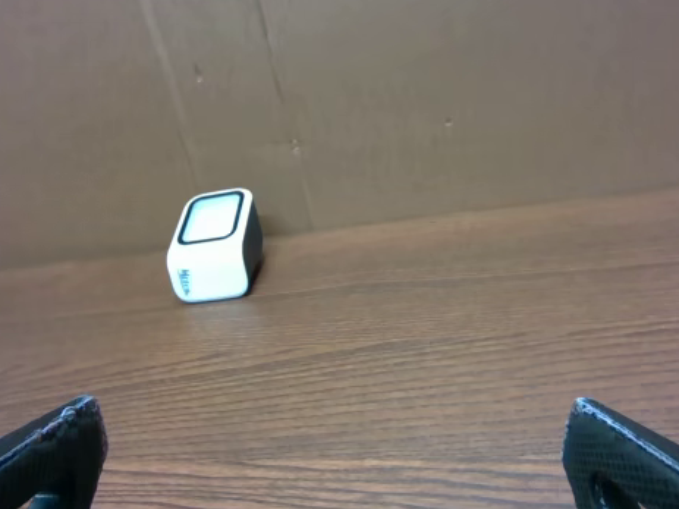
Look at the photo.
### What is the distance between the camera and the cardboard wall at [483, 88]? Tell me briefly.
About 547 mm.

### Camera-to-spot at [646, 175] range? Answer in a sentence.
The spot at [646, 175] sits about 563 mm away.

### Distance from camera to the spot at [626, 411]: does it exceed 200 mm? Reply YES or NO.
YES

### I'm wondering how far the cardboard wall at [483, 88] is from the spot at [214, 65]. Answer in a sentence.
That's roughly 325 mm.

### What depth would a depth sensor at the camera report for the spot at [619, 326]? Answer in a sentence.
I'd say 371 mm.

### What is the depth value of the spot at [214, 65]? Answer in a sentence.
Its depth is about 583 mm.

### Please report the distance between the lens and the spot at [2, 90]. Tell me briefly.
Depth: 644 mm.

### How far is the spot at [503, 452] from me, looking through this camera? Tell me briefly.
Estimated at 294 mm.

